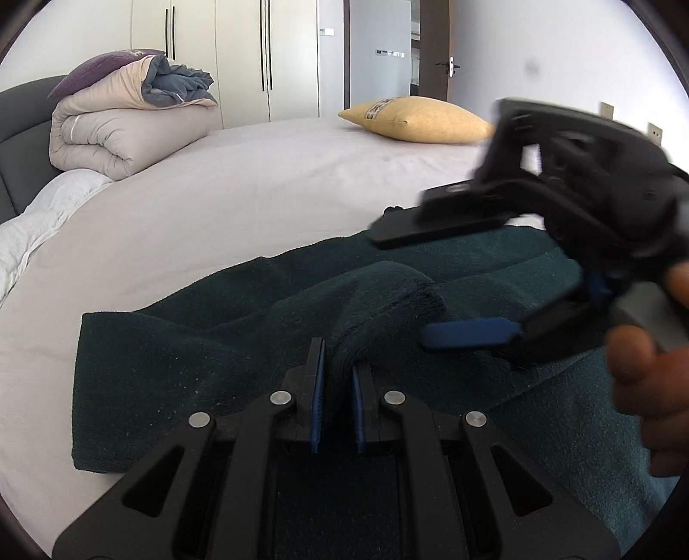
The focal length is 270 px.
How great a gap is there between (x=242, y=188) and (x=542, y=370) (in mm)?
450

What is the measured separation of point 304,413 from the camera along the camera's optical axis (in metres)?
0.076

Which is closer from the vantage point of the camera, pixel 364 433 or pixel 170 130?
pixel 364 433

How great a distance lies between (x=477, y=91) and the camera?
1645mm

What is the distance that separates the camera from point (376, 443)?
66mm

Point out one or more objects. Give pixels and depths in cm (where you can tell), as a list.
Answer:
- dark green cloth (181, 371)
- bed (259, 181): 42.7 cm

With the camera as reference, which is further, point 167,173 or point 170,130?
point 170,130

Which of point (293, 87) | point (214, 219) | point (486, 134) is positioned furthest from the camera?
point (293, 87)

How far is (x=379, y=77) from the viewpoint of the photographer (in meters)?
2.839

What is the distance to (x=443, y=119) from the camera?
0.648 m

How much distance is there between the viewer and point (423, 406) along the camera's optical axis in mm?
74

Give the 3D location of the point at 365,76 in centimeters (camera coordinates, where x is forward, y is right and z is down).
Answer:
(273.8, 39.3, -265.5)

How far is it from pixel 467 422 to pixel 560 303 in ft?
0.179

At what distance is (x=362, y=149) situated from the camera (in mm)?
586

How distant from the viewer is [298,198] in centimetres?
35.8

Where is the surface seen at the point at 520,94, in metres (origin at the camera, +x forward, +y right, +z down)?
(1.241, 1.364, -1.367)

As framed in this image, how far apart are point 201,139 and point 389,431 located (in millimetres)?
1347

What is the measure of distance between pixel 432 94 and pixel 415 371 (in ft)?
9.578
